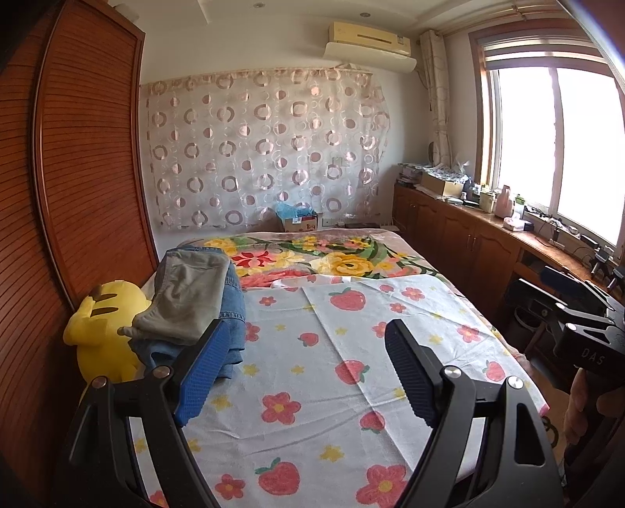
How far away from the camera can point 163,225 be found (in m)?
2.00

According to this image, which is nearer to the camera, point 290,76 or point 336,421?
point 336,421

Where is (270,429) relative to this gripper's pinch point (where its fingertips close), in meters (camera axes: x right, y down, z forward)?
(-0.045, 0.173, 0.117)

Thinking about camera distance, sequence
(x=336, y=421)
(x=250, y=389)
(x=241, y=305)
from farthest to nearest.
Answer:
(x=241, y=305)
(x=250, y=389)
(x=336, y=421)

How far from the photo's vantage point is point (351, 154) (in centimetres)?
199.3

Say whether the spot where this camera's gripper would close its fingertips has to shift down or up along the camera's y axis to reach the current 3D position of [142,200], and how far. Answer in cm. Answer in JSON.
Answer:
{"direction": "up", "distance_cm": 37.0}

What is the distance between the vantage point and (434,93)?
155.5 centimetres

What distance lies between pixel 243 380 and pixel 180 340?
11.1cm

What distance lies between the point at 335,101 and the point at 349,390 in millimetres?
2173

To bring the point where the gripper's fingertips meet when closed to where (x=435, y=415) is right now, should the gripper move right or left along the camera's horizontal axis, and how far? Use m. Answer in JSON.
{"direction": "right", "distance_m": 0.041}

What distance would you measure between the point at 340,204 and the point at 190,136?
1.51 meters

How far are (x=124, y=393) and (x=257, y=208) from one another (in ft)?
6.99

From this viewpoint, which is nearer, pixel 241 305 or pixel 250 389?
pixel 250 389

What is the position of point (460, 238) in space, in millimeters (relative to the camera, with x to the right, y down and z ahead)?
(1079, -169, 1444)

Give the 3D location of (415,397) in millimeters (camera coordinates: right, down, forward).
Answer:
(41, 51, 74)

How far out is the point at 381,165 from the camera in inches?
82.15

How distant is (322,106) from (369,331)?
2.02m

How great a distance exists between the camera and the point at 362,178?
82.46 inches

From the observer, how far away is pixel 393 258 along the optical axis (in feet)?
4.18

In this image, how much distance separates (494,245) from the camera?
1142mm

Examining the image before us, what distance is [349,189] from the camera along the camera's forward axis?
2126 mm

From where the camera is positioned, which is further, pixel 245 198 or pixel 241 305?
pixel 245 198

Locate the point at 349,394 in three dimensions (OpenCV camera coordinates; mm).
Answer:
(59, 182, 295)

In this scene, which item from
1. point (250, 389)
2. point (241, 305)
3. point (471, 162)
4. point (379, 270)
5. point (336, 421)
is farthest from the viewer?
point (471, 162)

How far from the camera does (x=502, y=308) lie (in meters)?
1.12

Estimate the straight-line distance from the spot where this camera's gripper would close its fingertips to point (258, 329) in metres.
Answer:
0.31

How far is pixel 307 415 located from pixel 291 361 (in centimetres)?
9.8
